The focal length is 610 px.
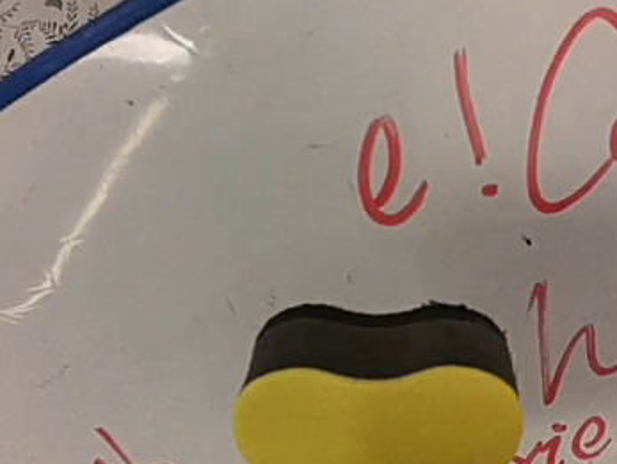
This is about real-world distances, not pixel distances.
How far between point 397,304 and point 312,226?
2.9 centimetres

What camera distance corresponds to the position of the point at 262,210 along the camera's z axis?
0.129 metres

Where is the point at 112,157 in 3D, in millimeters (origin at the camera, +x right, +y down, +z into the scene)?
(-41, -15, 123)

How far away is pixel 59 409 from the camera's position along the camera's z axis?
0.508 feet

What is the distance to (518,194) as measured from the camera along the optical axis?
12.9 cm

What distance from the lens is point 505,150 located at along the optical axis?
0.125 meters

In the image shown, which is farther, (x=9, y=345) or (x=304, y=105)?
(x=9, y=345)

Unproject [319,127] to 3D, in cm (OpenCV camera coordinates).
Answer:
(0.2, -2.1, 12.1)

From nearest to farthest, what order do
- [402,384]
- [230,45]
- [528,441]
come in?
[402,384] → [230,45] → [528,441]

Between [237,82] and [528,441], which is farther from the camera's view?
[528,441]

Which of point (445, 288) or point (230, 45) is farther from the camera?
point (445, 288)

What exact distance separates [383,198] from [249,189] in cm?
2.8

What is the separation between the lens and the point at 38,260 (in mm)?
134

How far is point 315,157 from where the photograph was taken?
0.407 ft

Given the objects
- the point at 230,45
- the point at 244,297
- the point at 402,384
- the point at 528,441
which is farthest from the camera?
the point at 528,441

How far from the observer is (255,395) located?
0.246 feet

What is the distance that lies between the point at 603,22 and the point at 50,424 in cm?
17.4

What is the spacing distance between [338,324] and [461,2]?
68 millimetres

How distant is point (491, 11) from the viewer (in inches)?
4.35

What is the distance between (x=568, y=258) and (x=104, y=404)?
12.5 cm

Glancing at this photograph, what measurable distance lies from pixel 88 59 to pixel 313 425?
0.272ft

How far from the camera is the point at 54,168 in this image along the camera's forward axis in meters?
0.123

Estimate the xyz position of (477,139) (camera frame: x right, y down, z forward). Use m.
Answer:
(0.035, -0.019, 0.123)
